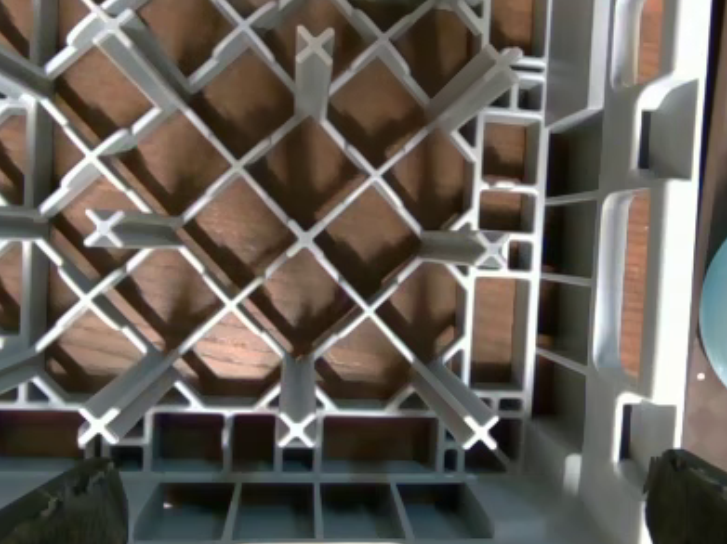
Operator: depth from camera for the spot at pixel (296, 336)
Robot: Somewhere near 26 centimeters.
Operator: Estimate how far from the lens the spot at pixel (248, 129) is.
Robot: It's roughly 25 centimeters from the lens.
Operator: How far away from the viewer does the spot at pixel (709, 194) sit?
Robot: Roughly 28 centimeters.
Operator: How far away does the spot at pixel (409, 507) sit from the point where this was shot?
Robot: Maybe 25 centimeters.
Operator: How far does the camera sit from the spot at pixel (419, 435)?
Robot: Approximately 26 centimeters.
